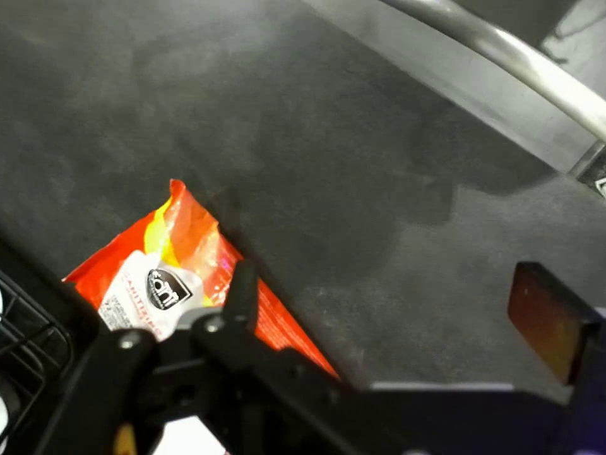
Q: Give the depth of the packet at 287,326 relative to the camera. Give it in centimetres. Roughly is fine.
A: 36
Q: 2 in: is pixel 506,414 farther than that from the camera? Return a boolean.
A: True
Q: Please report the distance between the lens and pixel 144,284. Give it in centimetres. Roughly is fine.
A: 33
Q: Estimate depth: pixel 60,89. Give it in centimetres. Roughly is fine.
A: 38
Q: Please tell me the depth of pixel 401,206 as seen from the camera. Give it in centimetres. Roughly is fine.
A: 33
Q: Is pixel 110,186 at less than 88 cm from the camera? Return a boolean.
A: True
